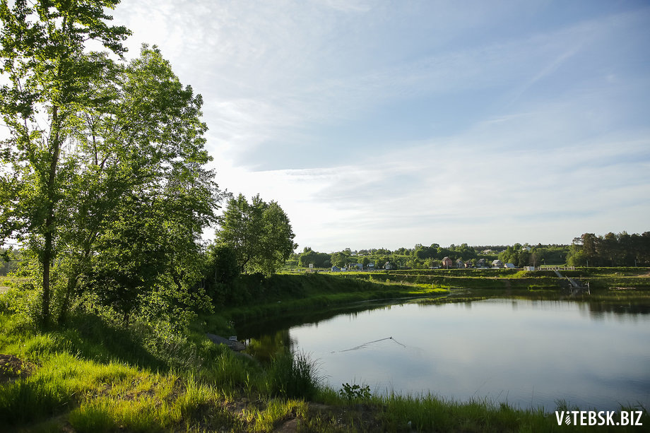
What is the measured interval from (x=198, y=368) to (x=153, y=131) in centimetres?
850

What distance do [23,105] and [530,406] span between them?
62.2 ft

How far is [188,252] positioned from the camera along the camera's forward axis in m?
13.4

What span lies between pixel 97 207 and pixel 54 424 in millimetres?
6718

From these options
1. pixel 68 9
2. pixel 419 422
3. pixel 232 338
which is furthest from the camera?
pixel 232 338

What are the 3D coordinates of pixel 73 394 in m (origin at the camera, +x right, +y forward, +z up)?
(-4.64, 6.45, -3.29)

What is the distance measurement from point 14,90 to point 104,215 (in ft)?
12.6

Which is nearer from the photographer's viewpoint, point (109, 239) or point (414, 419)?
point (414, 419)

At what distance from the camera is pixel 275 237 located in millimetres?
42094

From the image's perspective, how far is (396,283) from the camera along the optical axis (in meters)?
69.4

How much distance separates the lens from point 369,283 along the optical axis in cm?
6116

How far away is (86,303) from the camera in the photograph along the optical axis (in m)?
11.8

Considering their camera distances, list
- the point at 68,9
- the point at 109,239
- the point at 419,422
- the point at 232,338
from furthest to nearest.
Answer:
the point at 232,338 → the point at 109,239 → the point at 68,9 → the point at 419,422

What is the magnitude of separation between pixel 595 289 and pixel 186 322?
72778 mm

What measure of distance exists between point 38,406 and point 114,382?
67.7 inches

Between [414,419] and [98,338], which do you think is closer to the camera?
[414,419]

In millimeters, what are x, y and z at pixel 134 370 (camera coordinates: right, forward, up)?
(-4467, 8203, -3613)

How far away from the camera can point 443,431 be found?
6.24m

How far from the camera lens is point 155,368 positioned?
10.0 m

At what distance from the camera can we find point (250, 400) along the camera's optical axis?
720 centimetres

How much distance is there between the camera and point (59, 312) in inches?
424

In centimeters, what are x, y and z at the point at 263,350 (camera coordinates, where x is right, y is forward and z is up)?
(-385, 2203, -846)

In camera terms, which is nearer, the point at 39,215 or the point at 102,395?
the point at 102,395
